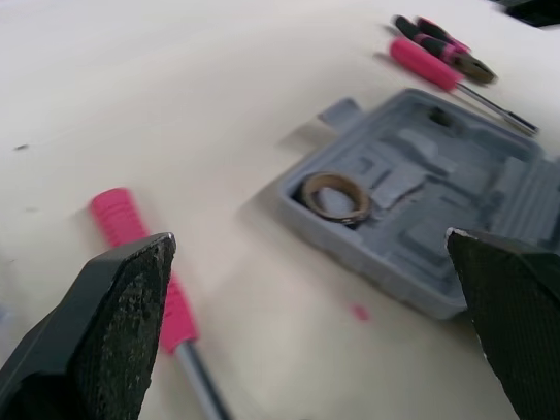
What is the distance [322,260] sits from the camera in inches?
8.52

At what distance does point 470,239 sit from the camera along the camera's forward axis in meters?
0.095

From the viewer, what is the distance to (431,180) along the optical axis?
0.272 metres

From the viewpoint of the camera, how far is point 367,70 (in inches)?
15.54

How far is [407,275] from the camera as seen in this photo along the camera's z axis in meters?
0.196

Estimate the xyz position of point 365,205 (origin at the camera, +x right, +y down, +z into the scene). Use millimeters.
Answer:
(48, -2, 229)

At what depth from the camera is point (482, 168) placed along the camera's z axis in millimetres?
289

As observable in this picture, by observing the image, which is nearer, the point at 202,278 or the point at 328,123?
the point at 202,278

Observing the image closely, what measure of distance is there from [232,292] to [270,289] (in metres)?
0.019

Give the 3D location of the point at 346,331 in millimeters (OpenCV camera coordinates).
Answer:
(31, 56, 190)

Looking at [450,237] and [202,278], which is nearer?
[450,237]

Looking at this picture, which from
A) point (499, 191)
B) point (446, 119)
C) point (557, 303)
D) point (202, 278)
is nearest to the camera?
point (557, 303)

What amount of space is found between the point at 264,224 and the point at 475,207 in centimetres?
13.6

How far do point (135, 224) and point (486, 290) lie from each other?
165 mm

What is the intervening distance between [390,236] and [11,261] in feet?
0.625

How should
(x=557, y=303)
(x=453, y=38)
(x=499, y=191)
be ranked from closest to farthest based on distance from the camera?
(x=557, y=303) → (x=499, y=191) → (x=453, y=38)

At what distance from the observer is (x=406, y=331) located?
19.3cm

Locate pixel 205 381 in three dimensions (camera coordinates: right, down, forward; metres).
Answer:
(-0.028, 0.065, 0.156)

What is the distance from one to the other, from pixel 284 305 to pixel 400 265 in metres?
0.065

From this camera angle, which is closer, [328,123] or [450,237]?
[450,237]

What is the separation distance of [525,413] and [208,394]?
11.0 cm

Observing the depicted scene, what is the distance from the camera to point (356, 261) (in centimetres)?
20.8

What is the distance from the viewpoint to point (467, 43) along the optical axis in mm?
485
